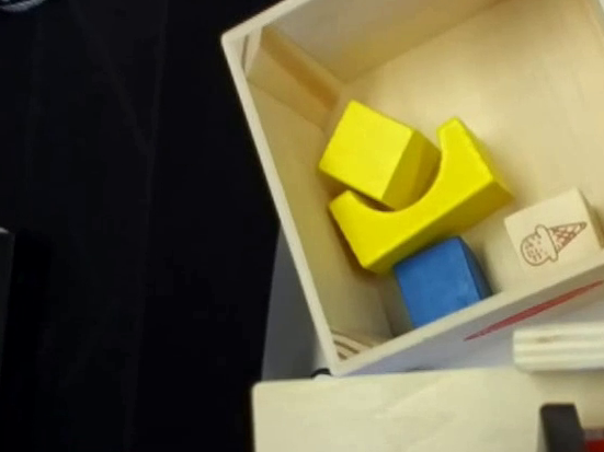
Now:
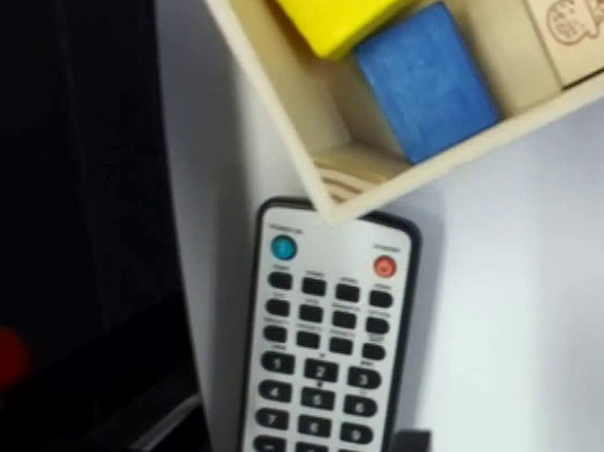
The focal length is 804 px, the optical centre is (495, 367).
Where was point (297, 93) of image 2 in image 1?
[342, 293]
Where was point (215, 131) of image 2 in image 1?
[298, 323]
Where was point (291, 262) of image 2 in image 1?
hidden
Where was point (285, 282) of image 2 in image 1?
hidden
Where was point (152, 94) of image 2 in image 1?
hidden
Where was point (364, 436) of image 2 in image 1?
out of view
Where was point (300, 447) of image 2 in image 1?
out of view
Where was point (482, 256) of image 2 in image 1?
hidden
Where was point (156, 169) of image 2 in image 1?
hidden
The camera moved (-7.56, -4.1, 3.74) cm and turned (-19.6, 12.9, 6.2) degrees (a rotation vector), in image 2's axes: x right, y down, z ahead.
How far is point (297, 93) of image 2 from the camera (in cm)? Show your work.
In image 1: (342, 293)
Lens distortion: small
Without the rotation = (342, 293) rotated by (19.6, -12.9, -6.2) degrees = (90, 8)
Disparity in x = 90 - 297 = -207 px
Pixels from centre = 90 - 495 = -405 px
Depth = (focal length × move right - pixels from centre × move ahead) / disparity = (804 × (-7.56) - (-405) × 3.74) / (-207) = (-6078.24 - (-1514.7)) / (-207) = -4563.54 / (-207) = 22.0 cm
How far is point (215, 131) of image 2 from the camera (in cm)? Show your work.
In image 1: (298, 323)
Lens distortion: small
Without the rotation = (298, 323) rotated by (19.6, -12.9, -6.2) degrees = (43, 49)
Disparity in x = 43 - 215 = -172 px
Pixels from centre = 43 - 495 = -452 px
Depth = (focal length × move right - pixels from centre × move ahead) / disparity = (804 × (-7.56) - (-452) × 3.74) / (-172) = (-6078.24 - (-1690.48)) / (-172) = -4387.76 / (-172) = 25.5 cm
